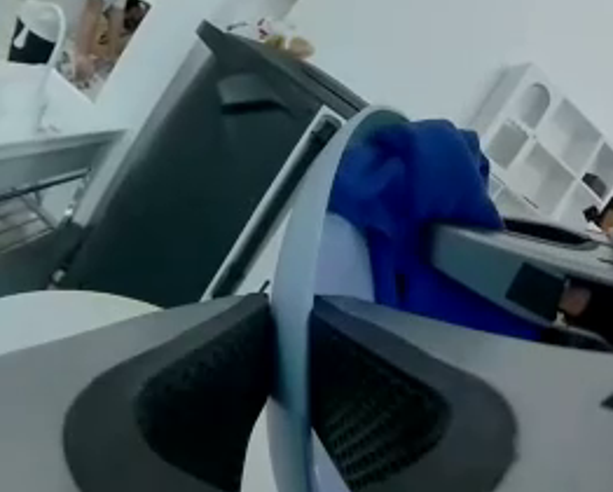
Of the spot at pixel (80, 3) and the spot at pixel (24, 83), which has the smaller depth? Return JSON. {"answer": "spot at pixel (24, 83)"}
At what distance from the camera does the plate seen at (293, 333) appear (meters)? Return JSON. {"answer_m": 0.110}
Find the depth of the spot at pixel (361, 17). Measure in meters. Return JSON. {"answer_m": 1.746}
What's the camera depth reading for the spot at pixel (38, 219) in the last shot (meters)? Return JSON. {"answer_m": 1.269}
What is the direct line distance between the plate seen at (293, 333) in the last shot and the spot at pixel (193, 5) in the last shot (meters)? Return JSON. {"answer_m": 1.275}
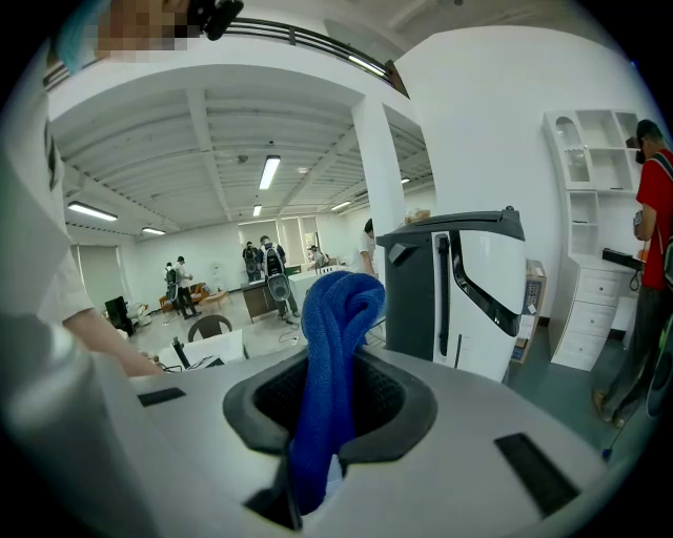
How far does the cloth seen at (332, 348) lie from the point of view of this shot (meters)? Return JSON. {"answer_m": 0.087}
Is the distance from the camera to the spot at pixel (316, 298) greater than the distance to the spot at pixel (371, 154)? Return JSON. {"answer": false}
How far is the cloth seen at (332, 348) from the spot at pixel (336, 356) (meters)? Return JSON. {"answer_m": 0.006}
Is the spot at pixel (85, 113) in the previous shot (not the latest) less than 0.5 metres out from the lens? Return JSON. {"answer": false}
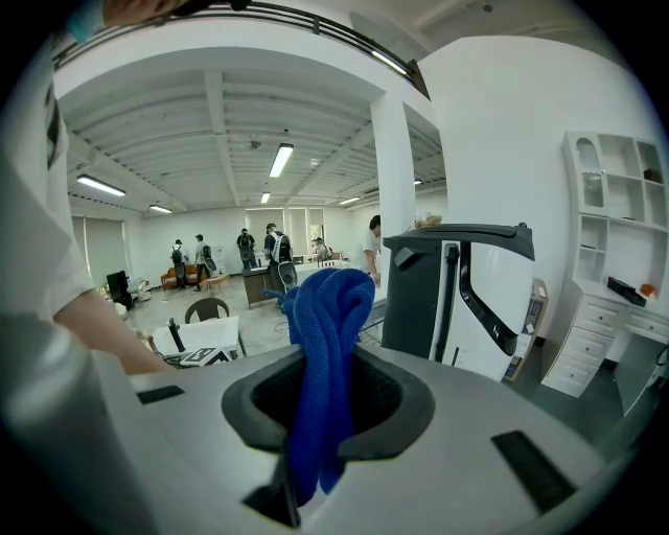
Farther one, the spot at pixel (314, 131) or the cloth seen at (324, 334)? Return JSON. {"answer": "spot at pixel (314, 131)"}
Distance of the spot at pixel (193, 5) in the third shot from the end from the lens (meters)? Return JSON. {"answer_m": 0.986}
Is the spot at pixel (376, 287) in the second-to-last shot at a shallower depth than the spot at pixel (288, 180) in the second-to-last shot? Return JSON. {"answer": true}
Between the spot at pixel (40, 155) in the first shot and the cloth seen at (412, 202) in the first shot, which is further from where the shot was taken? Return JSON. {"answer": "spot at pixel (40, 155) in the first shot"}
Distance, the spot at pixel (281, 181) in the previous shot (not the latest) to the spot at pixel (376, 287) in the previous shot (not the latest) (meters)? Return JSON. {"answer_m": 3.873}
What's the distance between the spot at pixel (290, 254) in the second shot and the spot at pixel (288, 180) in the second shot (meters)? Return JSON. {"answer_m": 2.226}
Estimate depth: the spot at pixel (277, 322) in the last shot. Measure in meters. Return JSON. {"answer_m": 2.336}
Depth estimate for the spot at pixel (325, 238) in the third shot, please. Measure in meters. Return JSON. {"answer_m": 4.862}
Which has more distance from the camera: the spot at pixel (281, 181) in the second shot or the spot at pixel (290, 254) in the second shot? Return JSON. {"answer": "spot at pixel (290, 254) in the second shot"}
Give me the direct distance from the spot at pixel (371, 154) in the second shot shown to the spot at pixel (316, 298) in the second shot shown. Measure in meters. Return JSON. {"answer_m": 1.540}
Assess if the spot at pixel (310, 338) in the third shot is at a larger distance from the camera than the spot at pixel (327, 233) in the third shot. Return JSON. {"answer": false}
